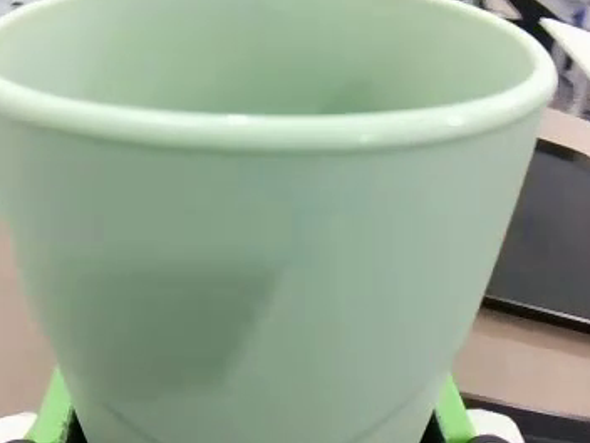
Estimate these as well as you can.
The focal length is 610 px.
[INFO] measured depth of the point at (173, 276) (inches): 2.4
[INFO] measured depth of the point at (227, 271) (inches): 2.4
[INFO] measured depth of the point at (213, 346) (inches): 2.7
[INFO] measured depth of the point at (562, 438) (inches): 13.1
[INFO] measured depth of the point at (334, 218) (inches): 2.3
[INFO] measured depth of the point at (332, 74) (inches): 4.7
